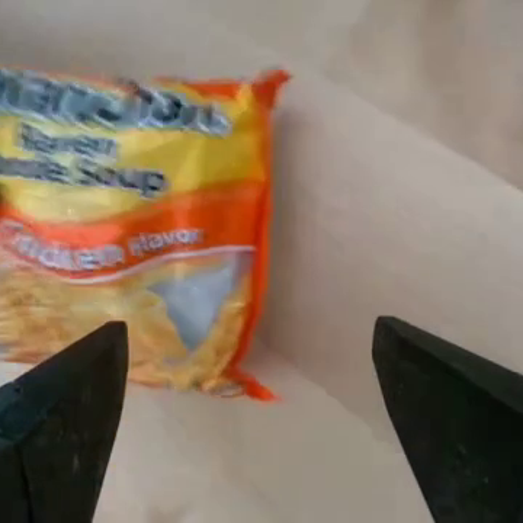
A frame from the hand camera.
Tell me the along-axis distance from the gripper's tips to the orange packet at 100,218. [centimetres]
about 4.9 centimetres

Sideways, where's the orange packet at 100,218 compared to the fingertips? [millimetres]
left: 44 millimetres

